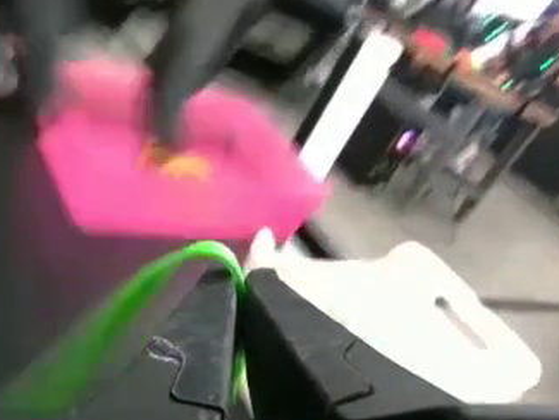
Between point (55, 308) and point (436, 30), the one that comes first in depth is point (55, 308).
The 3D distance between point (55, 308) and point (436, 126) comes to 3.2 m.
Seen from the camera, point (363, 243) lies at a depth of 2.9 m.
The z-distance from the camera to point (546, 310) is 3.3 m.
